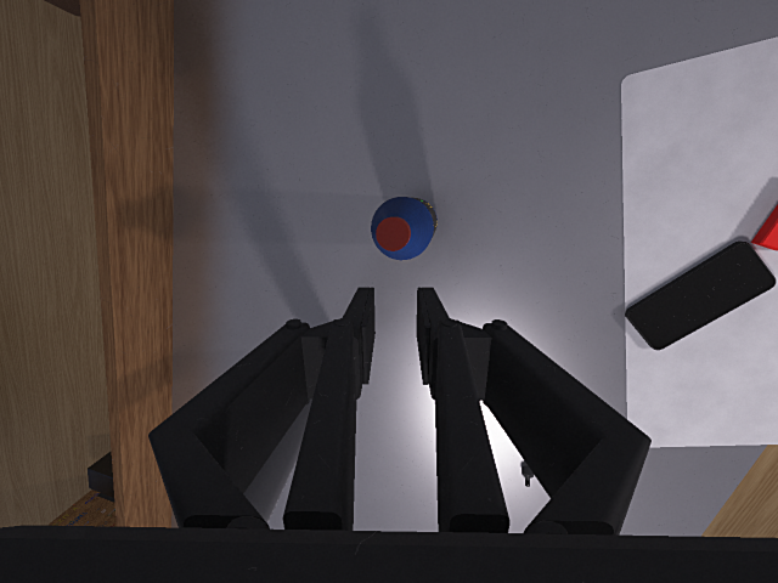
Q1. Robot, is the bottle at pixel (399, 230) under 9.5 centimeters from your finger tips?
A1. no

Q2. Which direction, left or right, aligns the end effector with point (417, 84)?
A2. right

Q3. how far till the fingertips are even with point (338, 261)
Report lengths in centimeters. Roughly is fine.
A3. 34 centimeters

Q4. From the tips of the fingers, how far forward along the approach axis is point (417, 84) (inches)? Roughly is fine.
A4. 13 inches

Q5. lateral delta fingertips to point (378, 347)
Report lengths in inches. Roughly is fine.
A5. left 1 inch

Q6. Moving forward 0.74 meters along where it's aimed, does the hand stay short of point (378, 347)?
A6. no

